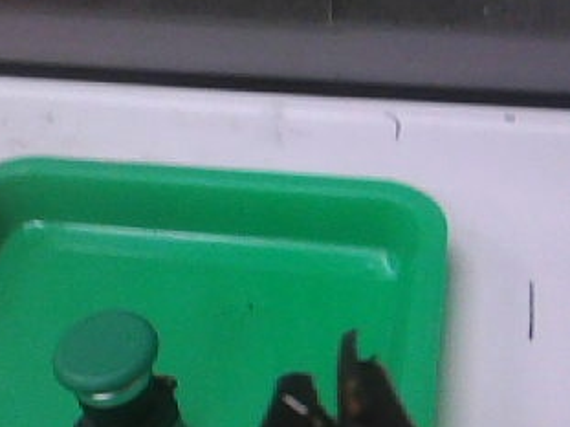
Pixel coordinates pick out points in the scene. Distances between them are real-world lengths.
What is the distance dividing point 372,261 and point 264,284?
57 millimetres

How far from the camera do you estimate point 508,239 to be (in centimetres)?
47.4

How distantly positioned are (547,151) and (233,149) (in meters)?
0.19

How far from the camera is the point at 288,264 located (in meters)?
0.47

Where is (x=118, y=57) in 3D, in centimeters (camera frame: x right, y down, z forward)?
(-11.1, -10.4, 60.5)

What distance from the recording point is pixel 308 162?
536mm

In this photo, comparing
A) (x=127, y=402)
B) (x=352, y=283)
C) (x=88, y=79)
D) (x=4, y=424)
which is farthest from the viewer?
(x=88, y=79)

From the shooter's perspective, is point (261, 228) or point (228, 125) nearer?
point (261, 228)

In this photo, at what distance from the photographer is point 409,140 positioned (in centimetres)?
54.6

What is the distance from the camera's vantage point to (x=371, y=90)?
0.58 metres

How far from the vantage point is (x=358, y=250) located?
0.47 m

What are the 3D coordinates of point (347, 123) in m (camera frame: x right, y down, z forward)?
(0.039, -0.057, 0.564)

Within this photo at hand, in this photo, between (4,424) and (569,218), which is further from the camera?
(569,218)

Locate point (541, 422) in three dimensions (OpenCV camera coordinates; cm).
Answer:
(11.0, 8.9, 38.6)

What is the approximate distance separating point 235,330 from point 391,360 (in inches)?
3.03

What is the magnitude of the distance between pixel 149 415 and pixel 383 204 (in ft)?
0.56

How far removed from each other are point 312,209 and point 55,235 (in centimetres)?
14.2

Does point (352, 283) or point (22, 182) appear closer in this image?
point (352, 283)

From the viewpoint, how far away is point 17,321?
1.469 ft

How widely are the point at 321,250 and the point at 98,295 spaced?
4.57 inches

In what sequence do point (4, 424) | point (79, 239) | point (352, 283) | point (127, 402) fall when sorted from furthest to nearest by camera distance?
point (79, 239) → point (352, 283) → point (4, 424) → point (127, 402)

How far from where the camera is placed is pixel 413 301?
0.41m

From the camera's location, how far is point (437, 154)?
0.53 m
